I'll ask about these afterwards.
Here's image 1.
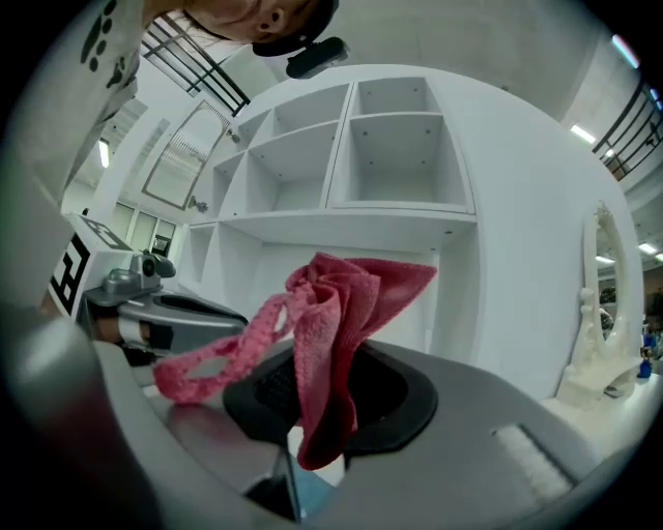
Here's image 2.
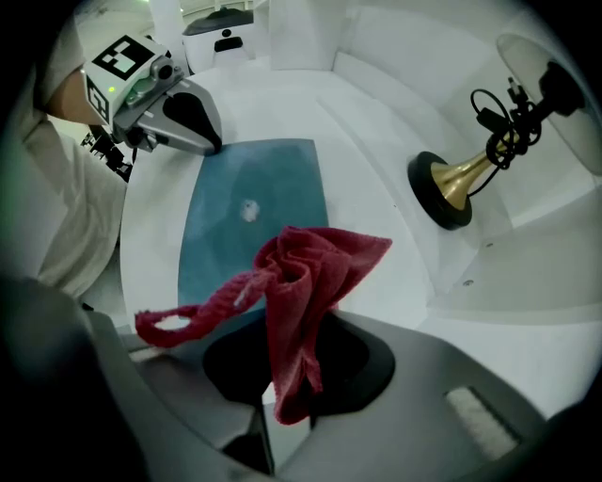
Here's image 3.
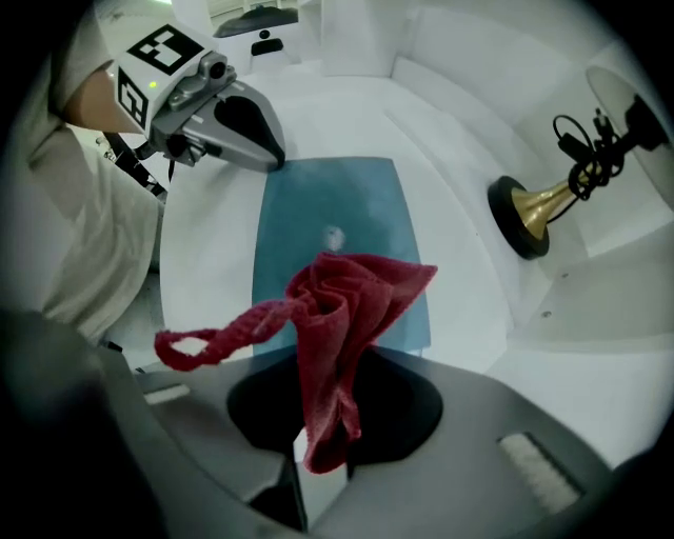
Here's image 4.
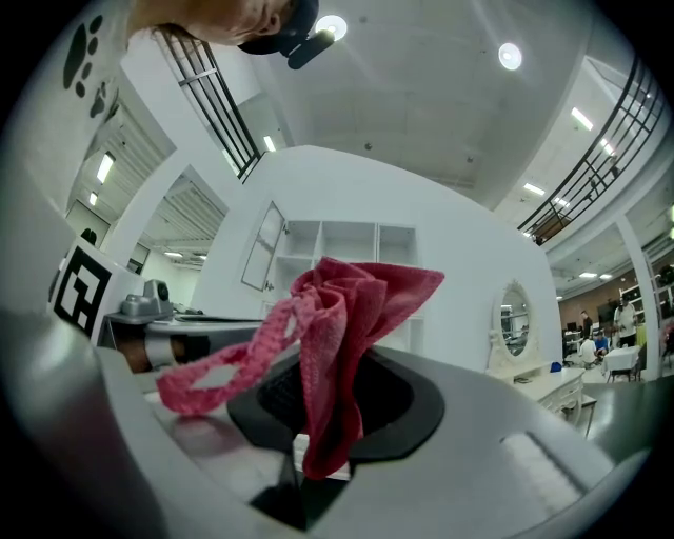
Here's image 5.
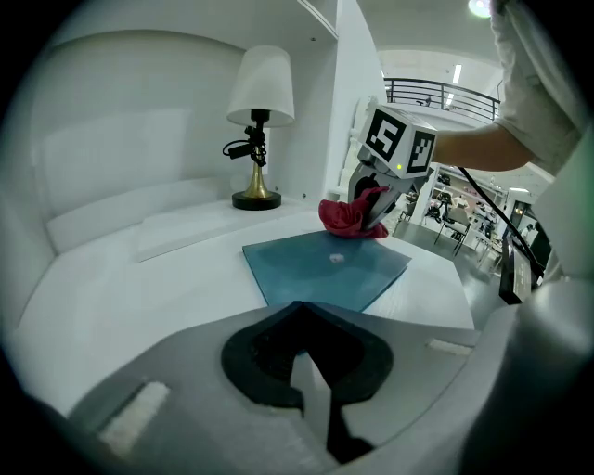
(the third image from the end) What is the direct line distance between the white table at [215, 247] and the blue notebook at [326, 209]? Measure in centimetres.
~12.6 cm
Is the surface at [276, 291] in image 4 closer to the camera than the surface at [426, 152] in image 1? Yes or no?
no
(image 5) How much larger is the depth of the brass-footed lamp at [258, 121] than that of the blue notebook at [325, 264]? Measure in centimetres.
~9.2 cm
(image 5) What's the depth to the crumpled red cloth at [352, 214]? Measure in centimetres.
~22.0 cm
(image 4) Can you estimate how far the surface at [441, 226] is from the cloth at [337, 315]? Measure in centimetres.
~151.6 cm
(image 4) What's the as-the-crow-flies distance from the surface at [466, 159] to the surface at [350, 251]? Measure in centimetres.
~467.5 cm
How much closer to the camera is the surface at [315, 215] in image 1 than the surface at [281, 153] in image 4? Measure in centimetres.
177.3 cm
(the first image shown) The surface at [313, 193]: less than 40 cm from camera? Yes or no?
no
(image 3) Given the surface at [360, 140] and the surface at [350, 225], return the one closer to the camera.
the surface at [350, 225]
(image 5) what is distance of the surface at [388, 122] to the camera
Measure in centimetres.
~11.9 cm
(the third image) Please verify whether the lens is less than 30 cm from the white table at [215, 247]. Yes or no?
yes
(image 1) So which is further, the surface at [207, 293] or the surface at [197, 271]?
the surface at [197, 271]
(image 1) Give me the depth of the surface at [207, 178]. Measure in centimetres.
~55.7 cm
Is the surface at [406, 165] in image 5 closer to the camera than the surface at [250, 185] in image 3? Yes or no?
yes
